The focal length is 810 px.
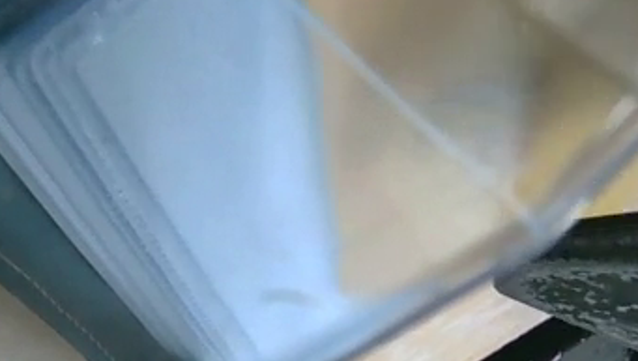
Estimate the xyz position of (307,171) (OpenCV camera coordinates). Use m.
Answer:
(-0.002, -0.001, 0.123)

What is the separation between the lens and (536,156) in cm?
16.5

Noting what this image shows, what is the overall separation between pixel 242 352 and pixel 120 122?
6.3cm

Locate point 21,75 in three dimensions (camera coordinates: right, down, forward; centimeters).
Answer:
(-3.2, -1.1, 8.5)

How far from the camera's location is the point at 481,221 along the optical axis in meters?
0.17

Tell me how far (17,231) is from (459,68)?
7.1 cm

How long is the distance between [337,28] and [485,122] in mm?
45

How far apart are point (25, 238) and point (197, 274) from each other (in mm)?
31

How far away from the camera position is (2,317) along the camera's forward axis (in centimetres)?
11.2

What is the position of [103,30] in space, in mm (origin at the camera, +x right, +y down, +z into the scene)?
(-23, -16, 87)

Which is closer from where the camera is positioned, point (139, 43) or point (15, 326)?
point (139, 43)

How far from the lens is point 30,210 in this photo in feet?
0.32

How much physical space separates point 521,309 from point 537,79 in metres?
0.12

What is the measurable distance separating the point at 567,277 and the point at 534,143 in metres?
0.06

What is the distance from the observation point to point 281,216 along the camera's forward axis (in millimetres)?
126

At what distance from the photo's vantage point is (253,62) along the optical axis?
0.339ft

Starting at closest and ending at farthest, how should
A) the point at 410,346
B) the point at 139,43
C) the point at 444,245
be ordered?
the point at 139,43
the point at 444,245
the point at 410,346

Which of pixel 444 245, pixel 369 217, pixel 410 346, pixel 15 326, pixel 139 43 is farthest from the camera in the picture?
pixel 410 346

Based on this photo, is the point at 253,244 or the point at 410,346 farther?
the point at 410,346

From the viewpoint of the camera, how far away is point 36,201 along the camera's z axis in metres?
0.10

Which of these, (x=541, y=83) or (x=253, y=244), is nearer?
(x=253, y=244)

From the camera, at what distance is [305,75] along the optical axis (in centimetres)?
11.1

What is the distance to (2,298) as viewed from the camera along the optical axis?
0.11m
